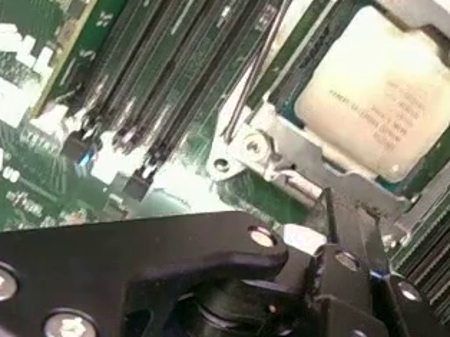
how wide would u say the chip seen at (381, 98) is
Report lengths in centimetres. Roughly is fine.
4 centimetres.

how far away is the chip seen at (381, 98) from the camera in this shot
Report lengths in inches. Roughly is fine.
7 inches.

